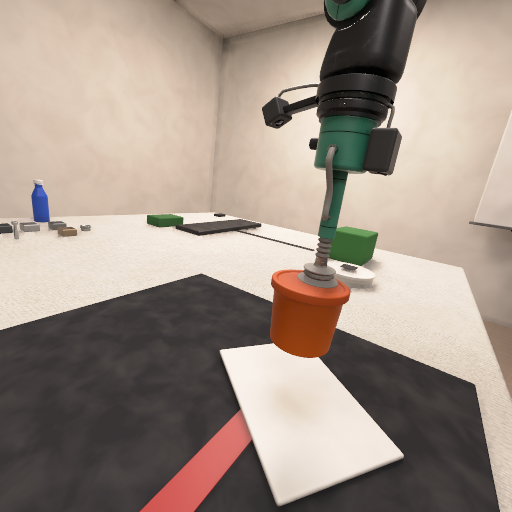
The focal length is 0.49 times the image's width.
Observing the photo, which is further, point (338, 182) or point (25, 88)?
point (25, 88)

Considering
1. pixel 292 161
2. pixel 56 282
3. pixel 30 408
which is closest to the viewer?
pixel 30 408

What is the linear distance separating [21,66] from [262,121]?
8.121ft

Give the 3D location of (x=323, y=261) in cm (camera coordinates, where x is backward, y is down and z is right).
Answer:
(-28.1, 0.6, 7.3)

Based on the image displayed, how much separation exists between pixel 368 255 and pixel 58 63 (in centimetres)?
308.6

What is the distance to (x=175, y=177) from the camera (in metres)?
3.643

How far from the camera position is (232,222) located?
1611mm

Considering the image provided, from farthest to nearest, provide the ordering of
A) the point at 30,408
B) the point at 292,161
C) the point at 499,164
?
the point at 292,161
the point at 499,164
the point at 30,408

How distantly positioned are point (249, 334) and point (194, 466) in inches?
9.84

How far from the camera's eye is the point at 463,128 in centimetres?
239.9

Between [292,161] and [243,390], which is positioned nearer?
[243,390]

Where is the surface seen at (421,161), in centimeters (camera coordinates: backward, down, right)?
(-261.6, -94.7, 165.8)

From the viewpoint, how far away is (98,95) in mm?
2652

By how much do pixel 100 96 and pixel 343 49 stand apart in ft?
10.831

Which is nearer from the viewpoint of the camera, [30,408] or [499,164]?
[30,408]

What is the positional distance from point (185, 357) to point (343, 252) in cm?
87.0

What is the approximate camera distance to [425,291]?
884mm

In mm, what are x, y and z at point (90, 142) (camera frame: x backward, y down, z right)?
(-2699, -1173, -1710)

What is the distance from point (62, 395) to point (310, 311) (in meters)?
0.318

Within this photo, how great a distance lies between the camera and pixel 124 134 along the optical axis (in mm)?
2950

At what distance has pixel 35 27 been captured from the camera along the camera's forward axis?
7.112ft

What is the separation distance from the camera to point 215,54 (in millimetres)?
3671

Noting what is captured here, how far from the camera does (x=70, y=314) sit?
0.486m
